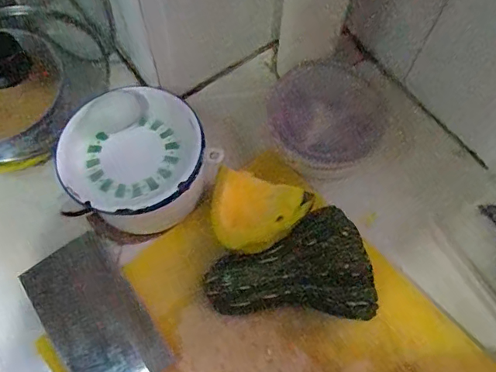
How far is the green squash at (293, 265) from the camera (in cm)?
48.9
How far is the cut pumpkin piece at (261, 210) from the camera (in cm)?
49.9
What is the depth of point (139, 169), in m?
0.49
